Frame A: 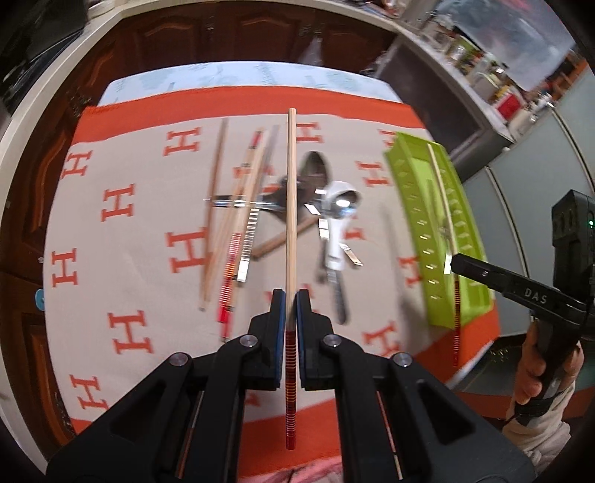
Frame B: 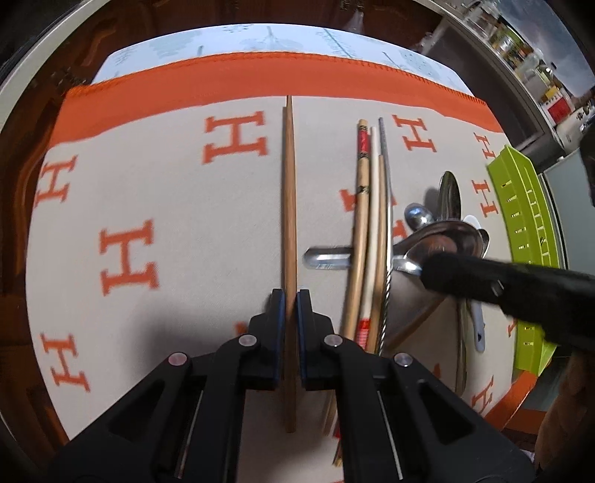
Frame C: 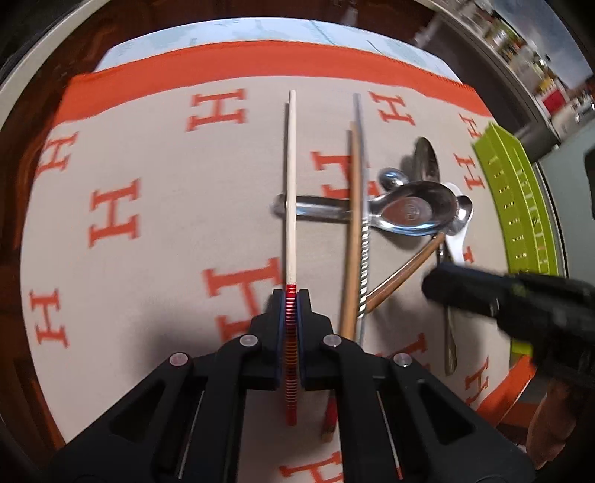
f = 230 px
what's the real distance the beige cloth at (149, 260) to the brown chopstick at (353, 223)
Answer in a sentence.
A straight line from the beige cloth at (149, 260) to the brown chopstick at (353, 223) would be 0.137 m long.
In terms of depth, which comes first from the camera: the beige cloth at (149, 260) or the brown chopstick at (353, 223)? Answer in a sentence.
Measured from the camera, the closer of the beige cloth at (149, 260) and the brown chopstick at (353, 223) is the beige cloth.
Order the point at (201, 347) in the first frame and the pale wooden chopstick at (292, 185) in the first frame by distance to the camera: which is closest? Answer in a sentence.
Between the point at (201, 347) in the first frame and the pale wooden chopstick at (292, 185) in the first frame, the lens is nearest to the pale wooden chopstick at (292, 185) in the first frame.
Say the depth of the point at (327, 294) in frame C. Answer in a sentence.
From the look of it, the point at (327, 294) in frame C is 0.140 m from the camera.
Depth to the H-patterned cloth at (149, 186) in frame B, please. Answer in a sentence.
Seen from the camera, the H-patterned cloth at (149, 186) in frame B lies at a depth of 0.136 m.
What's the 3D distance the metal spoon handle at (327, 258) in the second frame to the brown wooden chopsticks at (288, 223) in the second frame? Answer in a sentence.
The actual distance between the metal spoon handle at (327, 258) in the second frame and the brown wooden chopsticks at (288, 223) in the second frame is close to 0.033 m.
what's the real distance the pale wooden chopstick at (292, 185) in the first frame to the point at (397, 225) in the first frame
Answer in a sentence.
The segment joining the pale wooden chopstick at (292, 185) in the first frame and the point at (397, 225) in the first frame has a length of 0.216 m.
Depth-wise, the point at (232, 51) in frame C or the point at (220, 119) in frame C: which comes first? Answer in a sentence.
Between the point at (232, 51) in frame C and the point at (220, 119) in frame C, the lens is nearest to the point at (220, 119) in frame C.
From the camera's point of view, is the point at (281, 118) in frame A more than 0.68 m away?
No.
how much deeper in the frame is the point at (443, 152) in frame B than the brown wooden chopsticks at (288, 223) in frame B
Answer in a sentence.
From the viewpoint, the point at (443, 152) in frame B is farther than the brown wooden chopsticks at (288, 223) in frame B by approximately 0.057 m.
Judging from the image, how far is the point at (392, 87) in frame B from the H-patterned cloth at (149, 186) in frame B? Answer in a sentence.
Measured point to point, the point at (392, 87) in frame B and the H-patterned cloth at (149, 186) in frame B are 0.274 m apart.
